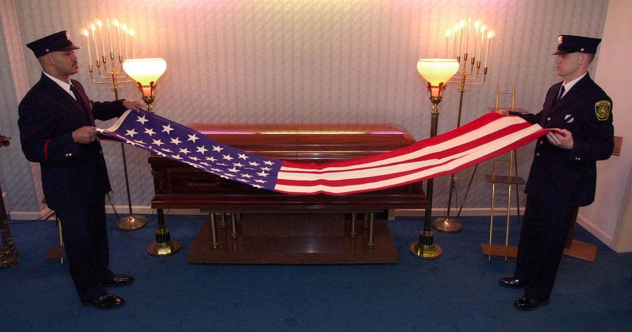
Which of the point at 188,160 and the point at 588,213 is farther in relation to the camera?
the point at 588,213

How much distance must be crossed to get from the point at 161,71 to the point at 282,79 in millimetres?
1030

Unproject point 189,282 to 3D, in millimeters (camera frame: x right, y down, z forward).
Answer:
(-872, 807, 2986)

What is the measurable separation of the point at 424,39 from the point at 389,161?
5.00ft

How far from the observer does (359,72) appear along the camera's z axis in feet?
12.4

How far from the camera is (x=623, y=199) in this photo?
3.43m

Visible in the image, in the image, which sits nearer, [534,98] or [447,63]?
[447,63]

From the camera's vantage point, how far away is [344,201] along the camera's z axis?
2.88 meters

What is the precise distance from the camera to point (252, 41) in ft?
12.1

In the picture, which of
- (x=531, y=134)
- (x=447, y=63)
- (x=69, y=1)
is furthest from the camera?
(x=69, y=1)

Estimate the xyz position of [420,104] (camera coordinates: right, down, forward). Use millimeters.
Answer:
(944, -558, 3898)

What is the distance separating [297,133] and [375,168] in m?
0.69

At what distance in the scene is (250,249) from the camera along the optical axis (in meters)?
3.21

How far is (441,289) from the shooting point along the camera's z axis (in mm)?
2922

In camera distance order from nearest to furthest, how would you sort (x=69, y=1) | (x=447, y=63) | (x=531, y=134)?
(x=531, y=134)
(x=447, y=63)
(x=69, y=1)

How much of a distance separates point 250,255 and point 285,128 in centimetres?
96

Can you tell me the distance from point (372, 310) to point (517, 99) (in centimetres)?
244

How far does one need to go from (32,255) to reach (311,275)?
221 centimetres

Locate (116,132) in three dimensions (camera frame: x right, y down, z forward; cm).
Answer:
(-114, -19, 246)

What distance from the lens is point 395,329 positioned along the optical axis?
2.51 m

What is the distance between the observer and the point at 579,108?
2.39 metres

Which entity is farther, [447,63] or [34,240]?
[34,240]

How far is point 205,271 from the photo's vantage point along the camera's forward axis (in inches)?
123
